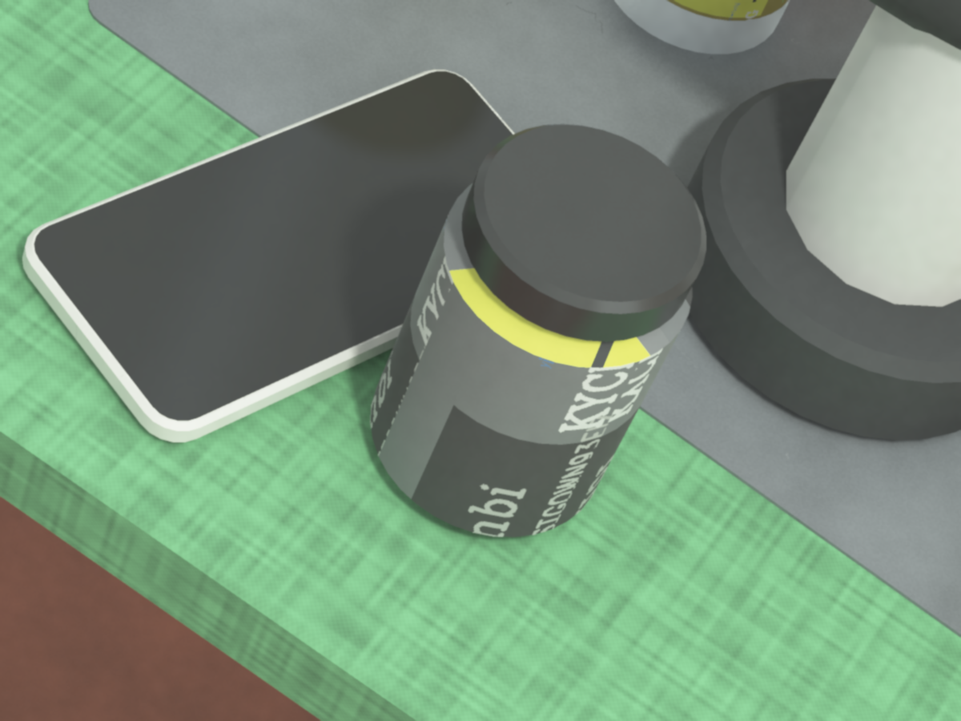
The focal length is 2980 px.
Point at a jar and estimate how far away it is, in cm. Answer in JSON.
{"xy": [537, 329], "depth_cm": 70.8}
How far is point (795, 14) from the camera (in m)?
0.925
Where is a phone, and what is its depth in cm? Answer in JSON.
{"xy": [266, 255], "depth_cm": 79.7}
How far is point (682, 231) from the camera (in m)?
0.718
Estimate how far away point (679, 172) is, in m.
0.870
